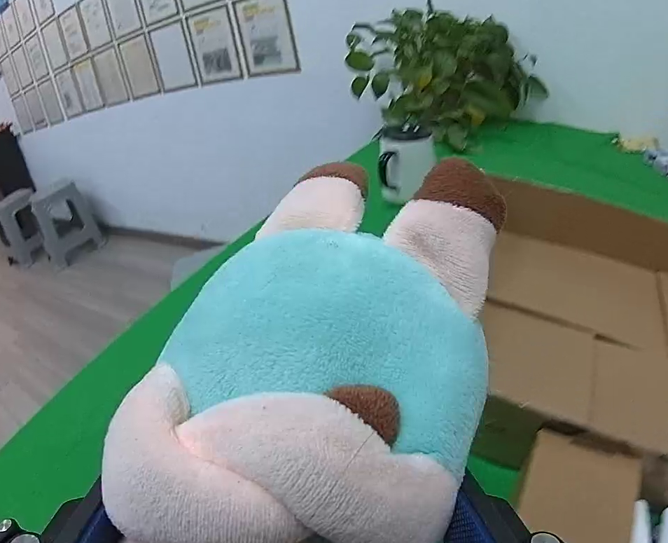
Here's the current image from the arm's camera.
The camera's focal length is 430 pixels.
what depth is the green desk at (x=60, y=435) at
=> Approximately 0.45m.
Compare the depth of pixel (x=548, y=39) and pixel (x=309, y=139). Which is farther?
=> Pixel (x=309, y=139) lies farther out.
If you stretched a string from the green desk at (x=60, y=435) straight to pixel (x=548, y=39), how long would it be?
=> My estimate is 1.64m.
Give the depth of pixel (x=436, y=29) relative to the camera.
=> I'd say 1.28m.
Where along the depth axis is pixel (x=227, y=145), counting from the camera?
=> Around 2.14m.
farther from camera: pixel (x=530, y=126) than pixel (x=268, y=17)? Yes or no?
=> No
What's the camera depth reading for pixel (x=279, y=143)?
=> Its depth is about 1.99m.
